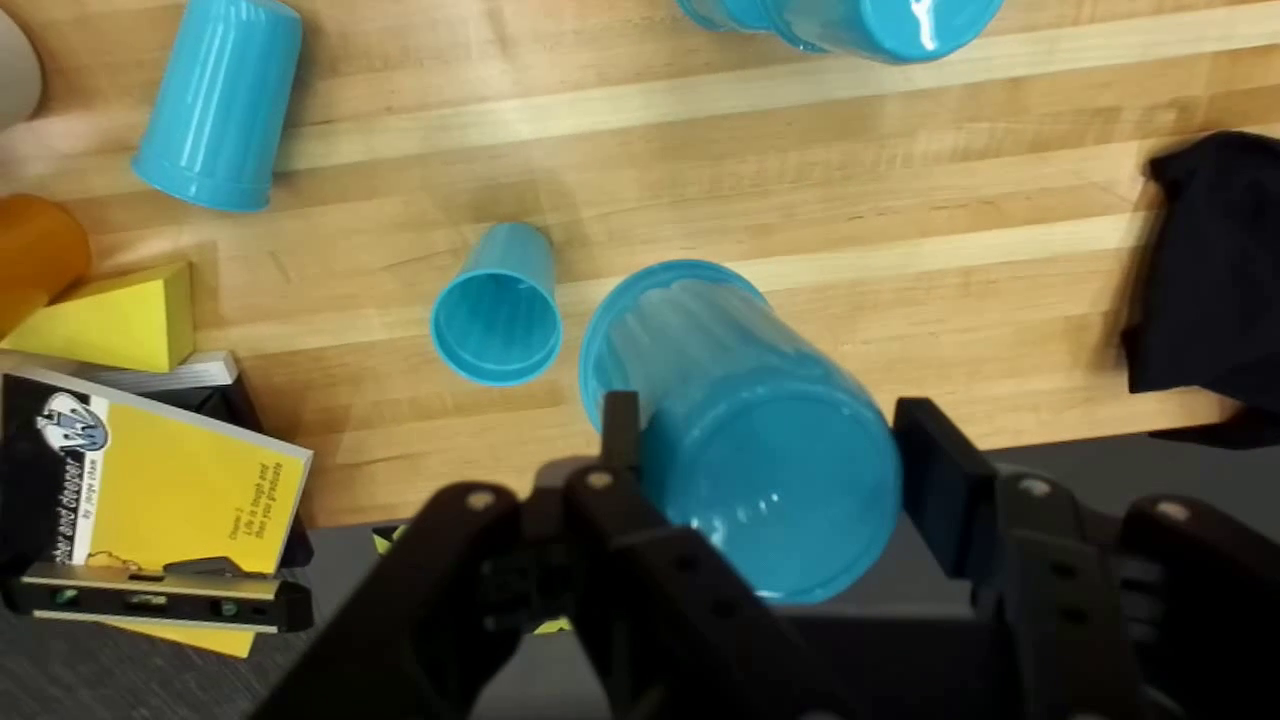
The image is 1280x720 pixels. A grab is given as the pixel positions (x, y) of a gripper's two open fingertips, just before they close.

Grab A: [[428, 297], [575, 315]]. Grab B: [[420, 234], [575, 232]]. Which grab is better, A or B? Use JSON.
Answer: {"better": "A", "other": "slips"}

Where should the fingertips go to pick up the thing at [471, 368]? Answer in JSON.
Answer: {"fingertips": [[427, 289], [574, 334]]}

